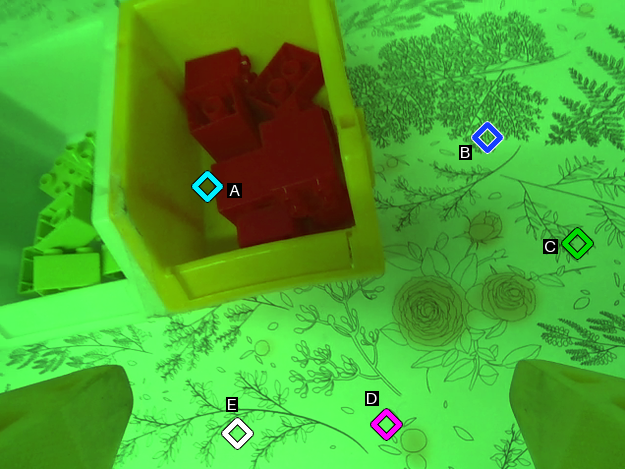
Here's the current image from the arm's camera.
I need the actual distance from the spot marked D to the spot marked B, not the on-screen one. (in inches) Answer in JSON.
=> {"answer_in": 6.9}
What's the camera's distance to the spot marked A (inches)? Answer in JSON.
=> {"answer_in": 10.3}
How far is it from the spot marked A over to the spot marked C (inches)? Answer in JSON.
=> {"answer_in": 8.8}
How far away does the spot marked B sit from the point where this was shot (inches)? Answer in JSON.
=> {"answer_in": 9.1}
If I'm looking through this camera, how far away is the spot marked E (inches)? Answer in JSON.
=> {"answer_in": 8.3}
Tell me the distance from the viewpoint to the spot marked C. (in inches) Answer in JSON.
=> {"answer_in": 7.9}
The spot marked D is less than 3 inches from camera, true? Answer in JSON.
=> {"answer": false}
